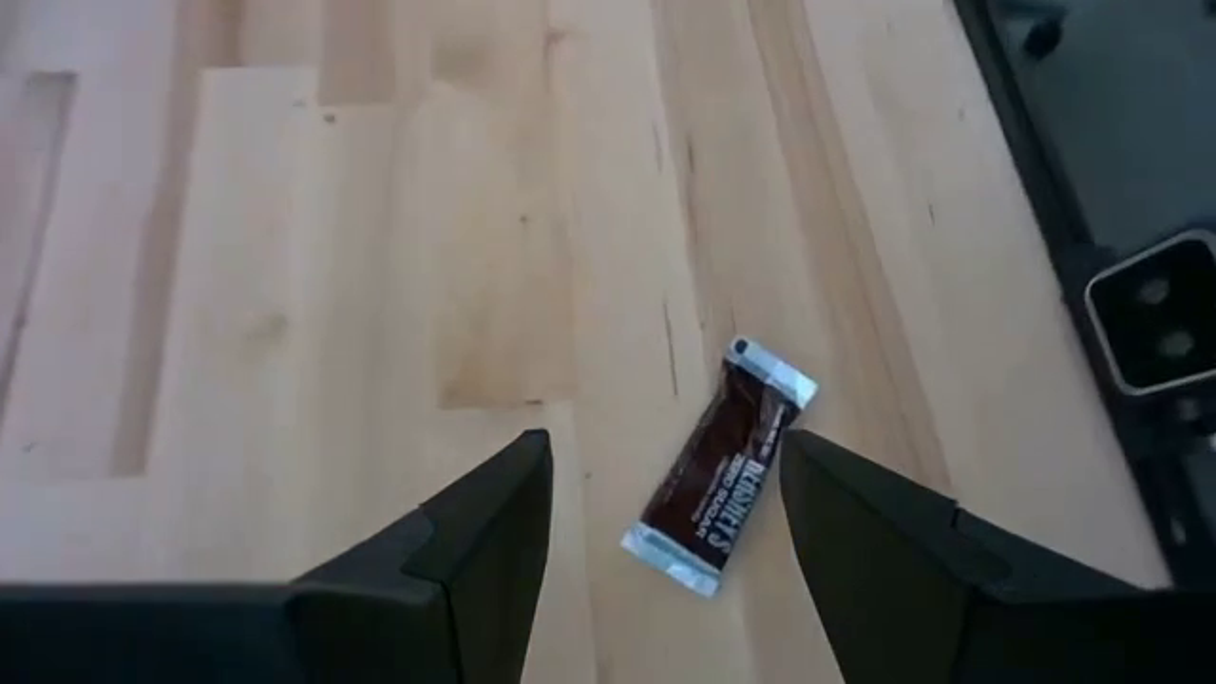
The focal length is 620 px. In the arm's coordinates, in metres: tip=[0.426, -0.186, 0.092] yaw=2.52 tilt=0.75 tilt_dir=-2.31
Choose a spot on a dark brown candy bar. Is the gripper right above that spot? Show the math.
Dark brown candy bar: at (681, 538)
Spot straight below the gripper: (617, 519)
Error right in the image: about 0.018 m
Error up in the image: about -0.007 m
Image right, in the arm's axes = (cos(yaw), sin(yaw)) = (cos(2.52), sin(2.52)) = (-0.813, 0.582)
Image up, in the arm's axes = (-sin(yaw), cos(yaw)) = (-0.582, -0.813)
Move = error right * image right + error up * image up = 0.018 * (-0.813, 0.582) + (-0.007) * (-0.582, -0.813) = (-0.011, 0.016) m
Goal = tip + move = (0.426, -0.186) + (-0.011, 0.016) = (0.415, -0.170) m
Distance to move = sqrt((-0.011)^2 + 0.016^2) = 0.019 m
Lined up (within 0.02 m)? 0.019 < 0.02, so yes
